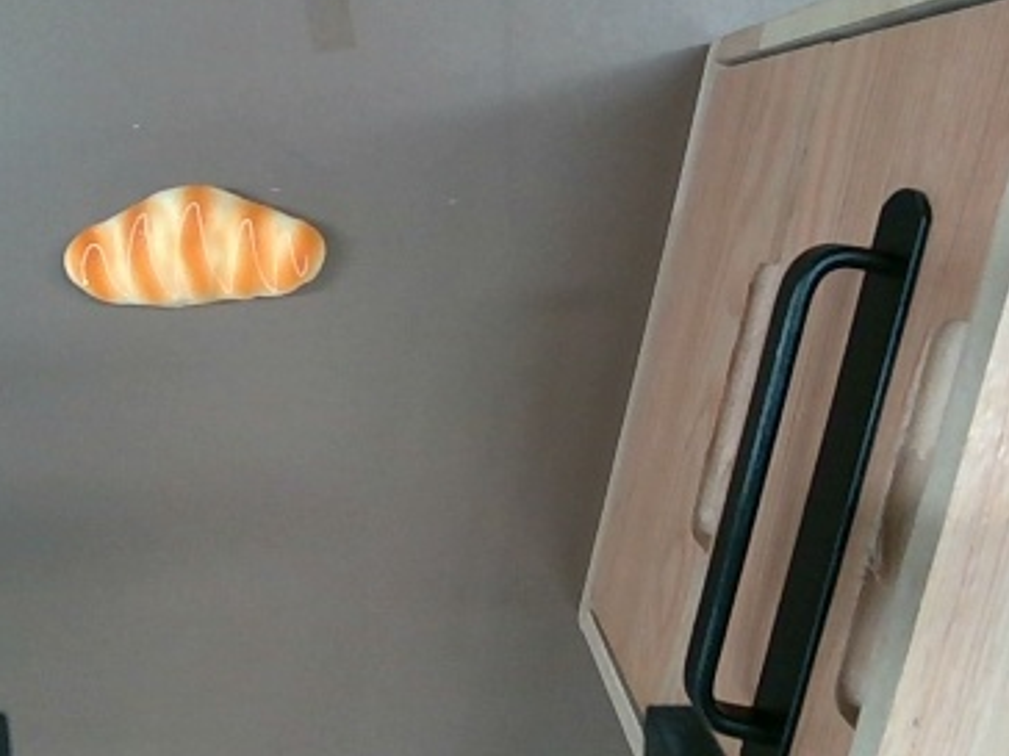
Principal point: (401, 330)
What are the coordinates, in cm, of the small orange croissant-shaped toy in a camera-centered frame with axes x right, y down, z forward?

(-10.8, -4.5, 55.8)

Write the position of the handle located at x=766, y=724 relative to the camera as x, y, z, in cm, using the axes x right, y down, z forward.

(12.1, 13.0, 35.5)

